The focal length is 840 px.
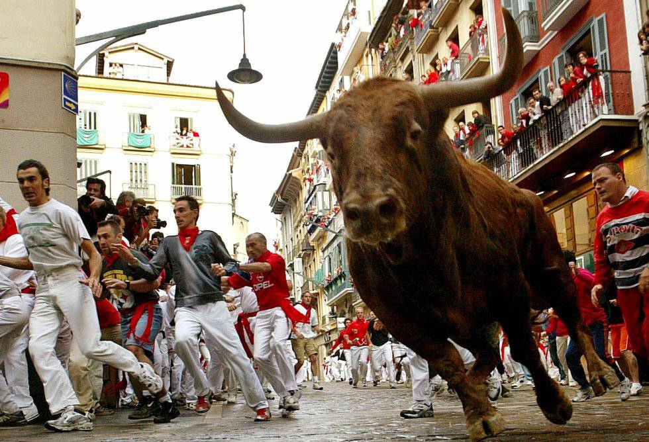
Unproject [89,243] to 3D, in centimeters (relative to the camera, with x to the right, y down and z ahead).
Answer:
(-219, 21, 777)

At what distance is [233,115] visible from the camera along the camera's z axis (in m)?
4.93

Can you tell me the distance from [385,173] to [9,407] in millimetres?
6141

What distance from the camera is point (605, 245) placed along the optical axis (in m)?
8.00

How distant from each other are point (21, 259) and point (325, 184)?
53.7 metres

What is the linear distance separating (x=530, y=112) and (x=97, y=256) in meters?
18.1

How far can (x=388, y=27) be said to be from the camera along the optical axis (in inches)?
1708

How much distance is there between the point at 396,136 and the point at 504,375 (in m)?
10.4

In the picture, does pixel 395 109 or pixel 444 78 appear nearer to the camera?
pixel 395 109

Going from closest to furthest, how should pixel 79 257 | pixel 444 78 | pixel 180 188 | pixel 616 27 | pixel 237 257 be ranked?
pixel 79 257 → pixel 616 27 → pixel 444 78 → pixel 180 188 → pixel 237 257

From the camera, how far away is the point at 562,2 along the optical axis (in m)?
22.8

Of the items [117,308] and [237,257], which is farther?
[237,257]

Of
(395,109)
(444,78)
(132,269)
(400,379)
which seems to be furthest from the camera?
(444,78)

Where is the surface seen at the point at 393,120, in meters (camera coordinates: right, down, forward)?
(0.36, -0.52, 4.35)

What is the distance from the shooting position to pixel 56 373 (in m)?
7.39

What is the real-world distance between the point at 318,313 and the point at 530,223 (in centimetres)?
6520

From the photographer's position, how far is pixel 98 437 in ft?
21.9

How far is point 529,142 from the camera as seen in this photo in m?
24.2

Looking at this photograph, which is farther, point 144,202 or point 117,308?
point 144,202

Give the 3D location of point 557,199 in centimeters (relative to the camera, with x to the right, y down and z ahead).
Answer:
(664, -61, 2375)

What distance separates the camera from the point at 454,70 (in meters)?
30.8

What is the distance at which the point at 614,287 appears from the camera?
8406 mm

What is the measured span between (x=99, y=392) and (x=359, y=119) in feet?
24.0
